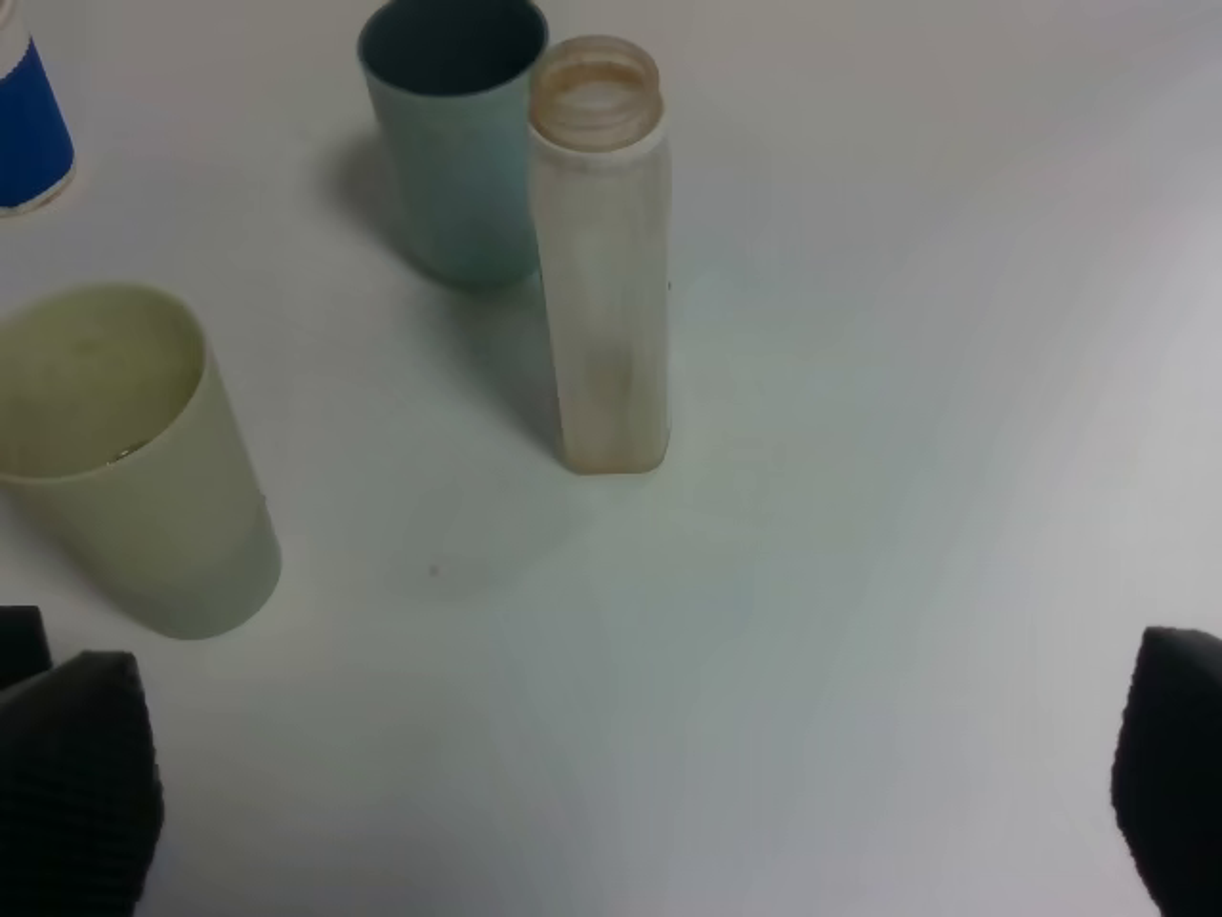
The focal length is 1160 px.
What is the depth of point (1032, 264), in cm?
47.7
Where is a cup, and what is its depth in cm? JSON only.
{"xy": [123, 469], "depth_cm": 28.9}
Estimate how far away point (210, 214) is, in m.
0.496
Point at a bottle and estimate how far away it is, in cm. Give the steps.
Location: (602, 285)
Edges: (538, 256), (668, 253)
Span in pixels = sqrt((668 - 538)**2 + (256 - 253)**2) = 130 px
True span ~ 3.9 cm
Distance = focal length * true span / span in pixels = 1160 * 3.9 / 130 = 34.8 cm
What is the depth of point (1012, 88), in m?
0.552
